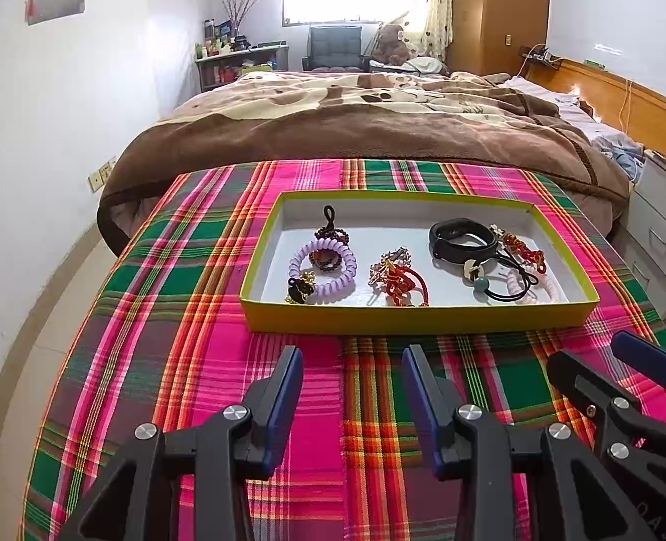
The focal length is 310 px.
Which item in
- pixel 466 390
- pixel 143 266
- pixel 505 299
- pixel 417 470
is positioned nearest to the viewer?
pixel 417 470

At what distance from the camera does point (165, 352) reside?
0.665ft

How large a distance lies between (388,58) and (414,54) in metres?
0.291

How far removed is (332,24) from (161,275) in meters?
2.926

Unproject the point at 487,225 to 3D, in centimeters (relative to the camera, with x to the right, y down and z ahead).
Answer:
(16.7, -4.9, 30.4)

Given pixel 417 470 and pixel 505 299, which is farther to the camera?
pixel 505 299

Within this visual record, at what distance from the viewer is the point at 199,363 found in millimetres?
197

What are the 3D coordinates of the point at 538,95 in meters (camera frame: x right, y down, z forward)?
(1.139, -1.008, 1.246)

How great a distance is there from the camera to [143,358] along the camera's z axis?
0.198 meters

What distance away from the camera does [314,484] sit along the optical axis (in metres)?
0.139

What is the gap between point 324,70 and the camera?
2028mm

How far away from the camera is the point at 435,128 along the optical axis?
0.767m

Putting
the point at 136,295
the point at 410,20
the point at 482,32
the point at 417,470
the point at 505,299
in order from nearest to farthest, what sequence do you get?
the point at 417,470, the point at 505,299, the point at 136,295, the point at 482,32, the point at 410,20

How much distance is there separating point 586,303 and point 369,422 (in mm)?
187

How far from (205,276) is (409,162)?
32.7 centimetres

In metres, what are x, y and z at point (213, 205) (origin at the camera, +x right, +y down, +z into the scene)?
(-0.149, -0.081, 0.360)

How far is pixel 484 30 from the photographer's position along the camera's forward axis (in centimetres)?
147.7

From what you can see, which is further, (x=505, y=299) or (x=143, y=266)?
(x=143, y=266)

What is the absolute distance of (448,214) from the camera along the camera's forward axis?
305mm

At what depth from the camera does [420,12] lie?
1.943 meters

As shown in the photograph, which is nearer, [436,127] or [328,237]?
[328,237]

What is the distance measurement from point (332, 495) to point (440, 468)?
0.104 m

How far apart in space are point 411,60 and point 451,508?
2.889 metres
